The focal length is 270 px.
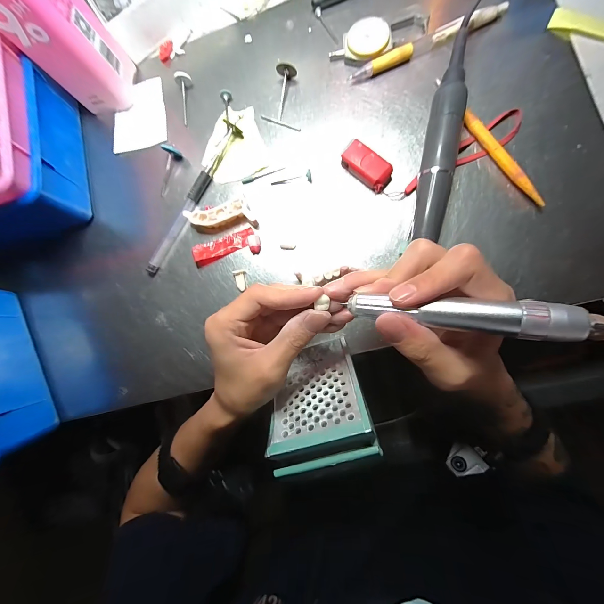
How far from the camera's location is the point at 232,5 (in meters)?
0.291

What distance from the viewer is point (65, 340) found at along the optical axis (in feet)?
0.982

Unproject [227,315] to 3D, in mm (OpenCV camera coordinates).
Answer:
(-51, 9, 187)

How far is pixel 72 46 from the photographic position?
24.0cm

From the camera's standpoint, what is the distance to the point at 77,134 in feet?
0.970

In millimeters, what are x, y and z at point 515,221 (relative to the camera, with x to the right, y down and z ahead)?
(181, -68, 232)

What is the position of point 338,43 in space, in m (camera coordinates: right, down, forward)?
(0.036, -0.253, 0.268)

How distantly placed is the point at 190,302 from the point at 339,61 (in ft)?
0.903

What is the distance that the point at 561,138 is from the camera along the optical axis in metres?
0.233

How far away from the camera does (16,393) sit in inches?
10.24

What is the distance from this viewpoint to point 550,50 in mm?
239

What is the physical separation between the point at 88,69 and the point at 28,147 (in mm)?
98

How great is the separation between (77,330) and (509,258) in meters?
0.432

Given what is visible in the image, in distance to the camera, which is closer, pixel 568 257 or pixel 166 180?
pixel 568 257

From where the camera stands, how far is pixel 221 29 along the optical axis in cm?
29.4

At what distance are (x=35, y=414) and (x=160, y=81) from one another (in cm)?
36.7

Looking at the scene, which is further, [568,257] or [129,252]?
[129,252]

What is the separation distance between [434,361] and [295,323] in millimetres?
86

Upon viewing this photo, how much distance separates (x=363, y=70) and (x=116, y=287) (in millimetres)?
320

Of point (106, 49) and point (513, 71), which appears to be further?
point (106, 49)

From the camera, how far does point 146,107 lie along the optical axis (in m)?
0.302
